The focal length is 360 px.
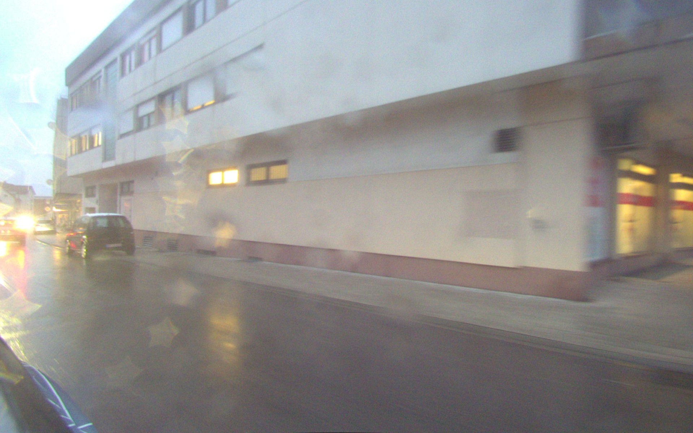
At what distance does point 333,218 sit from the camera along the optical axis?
954cm

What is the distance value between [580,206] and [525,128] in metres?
1.61

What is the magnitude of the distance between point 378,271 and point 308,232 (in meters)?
2.54

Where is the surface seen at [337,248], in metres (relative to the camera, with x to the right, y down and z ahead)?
(-0.09, 0.84, 9.45)

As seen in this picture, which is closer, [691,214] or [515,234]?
[515,234]

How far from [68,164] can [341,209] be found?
2436 cm

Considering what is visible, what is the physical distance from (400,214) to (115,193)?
22.2 metres

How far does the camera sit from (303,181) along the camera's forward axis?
1037cm

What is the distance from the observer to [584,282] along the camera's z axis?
590cm

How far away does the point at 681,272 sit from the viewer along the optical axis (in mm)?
8246

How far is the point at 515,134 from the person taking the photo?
660 centimetres

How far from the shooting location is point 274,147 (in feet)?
36.9

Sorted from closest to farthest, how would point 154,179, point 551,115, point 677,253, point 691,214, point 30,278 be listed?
point 551,115, point 30,278, point 677,253, point 691,214, point 154,179

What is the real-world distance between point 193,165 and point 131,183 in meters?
7.25

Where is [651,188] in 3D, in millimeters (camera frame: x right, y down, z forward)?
(9179, -782, 10652)

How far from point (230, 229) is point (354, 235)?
18.6 ft

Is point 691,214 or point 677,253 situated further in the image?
point 691,214

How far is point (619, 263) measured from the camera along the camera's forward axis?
7.98 meters

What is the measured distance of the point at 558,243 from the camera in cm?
616

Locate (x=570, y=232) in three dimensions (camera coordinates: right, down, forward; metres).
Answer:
(3.84, 0.28, 6.02)

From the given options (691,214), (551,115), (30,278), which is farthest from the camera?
(691,214)

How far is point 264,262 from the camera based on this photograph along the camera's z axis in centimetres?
1136

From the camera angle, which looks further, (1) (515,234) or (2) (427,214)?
(2) (427,214)
